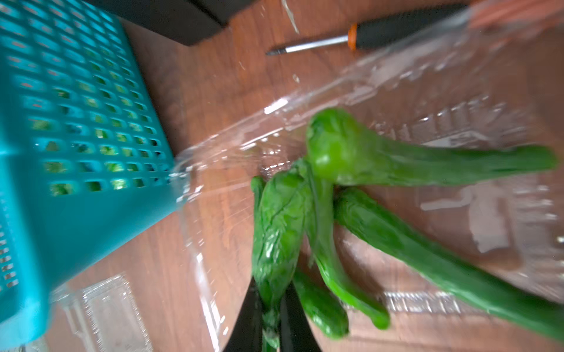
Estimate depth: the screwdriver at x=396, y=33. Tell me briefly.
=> The camera is 92 millimetres from the screwdriver at x=396, y=33.
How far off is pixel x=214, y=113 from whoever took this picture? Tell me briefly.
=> About 150 millimetres from the camera.
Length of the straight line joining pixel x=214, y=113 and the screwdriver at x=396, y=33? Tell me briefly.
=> About 120 millimetres apart.
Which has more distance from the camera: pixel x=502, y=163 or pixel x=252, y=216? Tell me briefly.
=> Pixel x=252, y=216 is the more distant one.
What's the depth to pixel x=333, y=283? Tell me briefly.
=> About 109 millimetres from the camera.
